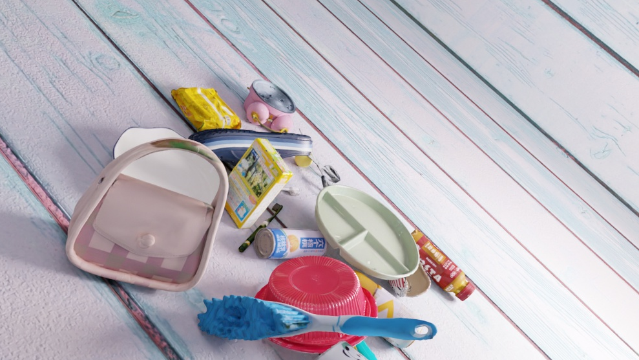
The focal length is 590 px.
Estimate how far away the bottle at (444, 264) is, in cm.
125.6
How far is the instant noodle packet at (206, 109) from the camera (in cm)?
121.2
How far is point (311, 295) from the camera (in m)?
0.863
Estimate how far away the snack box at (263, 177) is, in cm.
102.7
